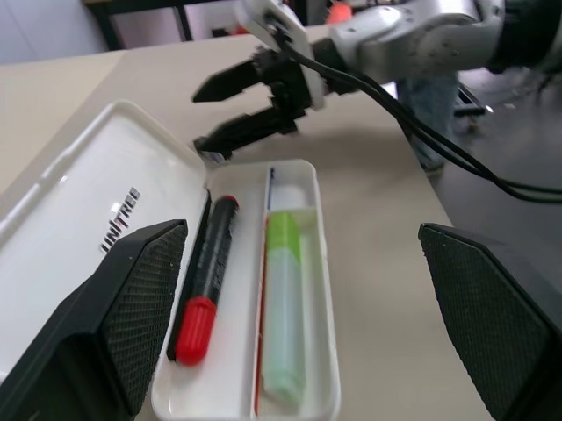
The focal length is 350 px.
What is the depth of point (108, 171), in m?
0.210
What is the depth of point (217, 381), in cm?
17.4
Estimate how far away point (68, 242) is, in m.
0.170
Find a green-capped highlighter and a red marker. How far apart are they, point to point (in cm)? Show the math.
Green-capped highlighter: at (284, 377), depth ≈ 15.6 cm
Red marker: at (194, 338), depth ≈ 17.4 cm
Gap in the image plane ≈ 4.6 cm
Depth gap = 17.4 − 15.6 = 1.8 cm
Distance = √(gap in the image plane² + depth gap²) = √(4.6² + 1.8²) = 4.9 cm
